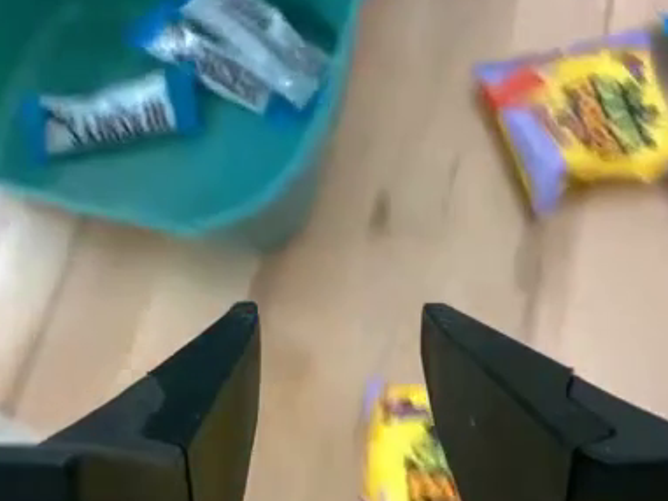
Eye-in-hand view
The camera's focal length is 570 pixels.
the yellow candy at <414, 472> in-plane end effector correction (centimeters; count right and down as positive): (+3, +10)
the teal bin at <104, 74> offset from the fingertips along pointing direction (centimeters): 22
offset from gripper axis to the teal bin at <104, 74> (centimeters; positive means right and down): (-11, -3)
the yellow candy at <414, 472> depth along approach from the fingertips (centimeters): 6
